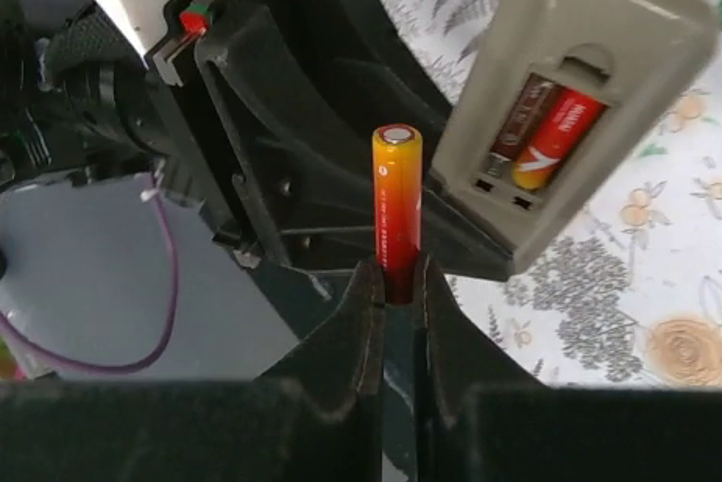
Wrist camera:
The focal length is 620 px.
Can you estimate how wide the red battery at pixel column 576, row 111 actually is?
0.011 metres
